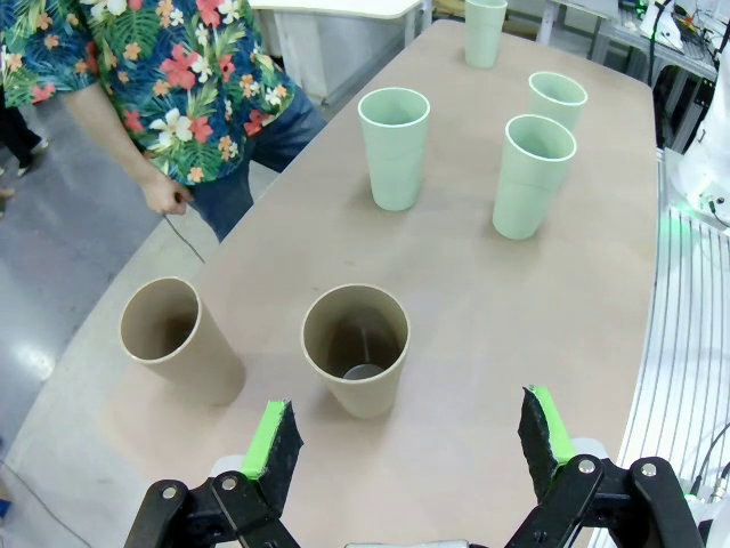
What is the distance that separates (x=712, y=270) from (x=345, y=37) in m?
2.192

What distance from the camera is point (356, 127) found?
0.705m

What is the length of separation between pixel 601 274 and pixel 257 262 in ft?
1.585

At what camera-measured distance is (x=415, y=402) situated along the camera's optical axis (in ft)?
1.459

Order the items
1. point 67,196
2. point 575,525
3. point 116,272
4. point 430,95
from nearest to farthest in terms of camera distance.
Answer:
point 575,525, point 430,95, point 116,272, point 67,196

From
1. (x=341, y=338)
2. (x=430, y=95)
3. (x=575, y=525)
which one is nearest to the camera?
(x=575, y=525)

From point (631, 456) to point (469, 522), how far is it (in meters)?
0.330

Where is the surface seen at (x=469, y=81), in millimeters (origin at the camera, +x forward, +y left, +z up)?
(781, -212, 419)

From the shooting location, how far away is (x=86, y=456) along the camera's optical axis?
1239 mm

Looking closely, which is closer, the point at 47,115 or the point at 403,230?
the point at 403,230

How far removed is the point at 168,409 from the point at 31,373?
5.447 ft

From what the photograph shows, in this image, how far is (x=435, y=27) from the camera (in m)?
0.935

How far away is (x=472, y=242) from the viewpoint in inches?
21.94

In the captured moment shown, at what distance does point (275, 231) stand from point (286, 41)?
1.950m

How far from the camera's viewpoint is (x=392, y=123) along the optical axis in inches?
20.80

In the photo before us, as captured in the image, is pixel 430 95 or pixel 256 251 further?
pixel 430 95

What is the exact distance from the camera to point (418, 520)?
14.74 inches

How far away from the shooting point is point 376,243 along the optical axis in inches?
22.20

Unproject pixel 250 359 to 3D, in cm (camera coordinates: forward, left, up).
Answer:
(48.1, 14.3, -9.3)

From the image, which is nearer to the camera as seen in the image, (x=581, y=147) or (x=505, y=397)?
(x=505, y=397)

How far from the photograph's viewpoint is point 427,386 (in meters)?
0.453

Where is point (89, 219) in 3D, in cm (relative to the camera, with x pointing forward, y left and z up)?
(189.8, 153.3, 34.1)

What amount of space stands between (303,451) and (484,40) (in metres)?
0.827
